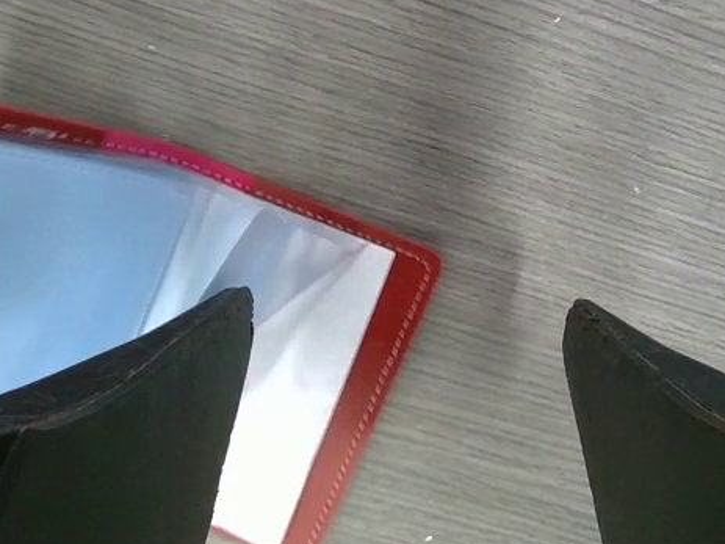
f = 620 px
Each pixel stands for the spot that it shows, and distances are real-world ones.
The spot at pixel (107, 384) and the spot at pixel (234, 259) are 7.0 centimetres apart.
The scene depth at the spot at pixel (627, 278) is 17.6 centimetres.
The spot at pixel (234, 259) lies at roughly 16.1 centimetres from the camera.
The z-distance from the camera to the spot at pixel (302, 44) is 16.2 centimetres.
As for the spot at pixel (107, 384) and the spot at pixel (107, 323), the farther away is the spot at pixel (107, 323).
Measured point to point, the spot at pixel (627, 278) and the spot at pixel (107, 323) are 14.1 centimetres apart.
The spot at pixel (403, 234) is at a depth of 17.4 centimetres.
In this image, the depth of the spot at pixel (18, 394) is roughly 9.1 centimetres.
